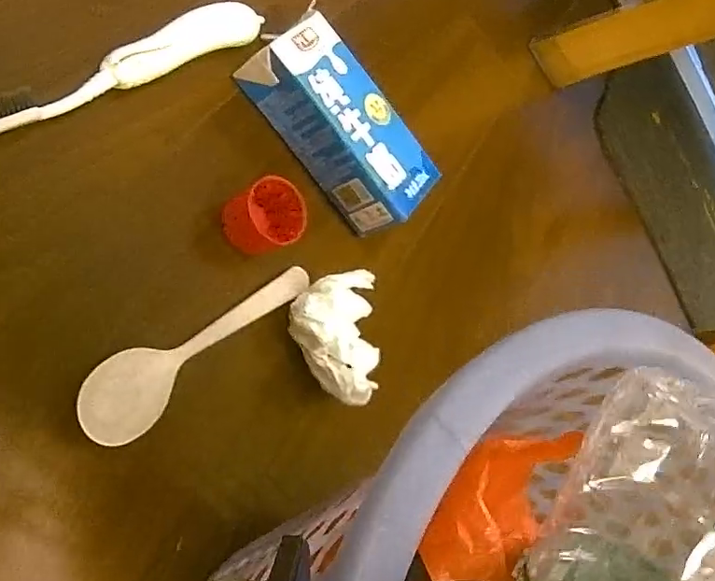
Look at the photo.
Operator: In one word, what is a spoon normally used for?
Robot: Eating
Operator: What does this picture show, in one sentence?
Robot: Several small items, including a carton, a spoon, a red cap and a crumpled white tissue, lie on a brown surface beside a plastic basket with some items in it.
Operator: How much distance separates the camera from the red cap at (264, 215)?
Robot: 35.3 centimetres.
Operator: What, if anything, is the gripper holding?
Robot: The gripper does not appear to be holding anything.
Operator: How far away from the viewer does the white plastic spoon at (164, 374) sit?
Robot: 29.6 centimetres.
